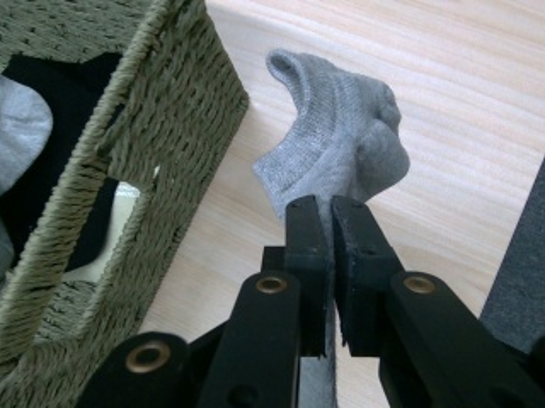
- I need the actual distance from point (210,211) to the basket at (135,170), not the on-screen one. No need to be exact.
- 9 centimetres
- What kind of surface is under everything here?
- A light wood-grain surface
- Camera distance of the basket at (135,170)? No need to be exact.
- 17 centimetres
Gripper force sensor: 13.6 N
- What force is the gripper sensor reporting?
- 13.6 N
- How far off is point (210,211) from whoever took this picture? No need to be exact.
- 25 centimetres
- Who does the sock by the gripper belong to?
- Can't tell from the photo
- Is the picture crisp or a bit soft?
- A bit soft and grainy
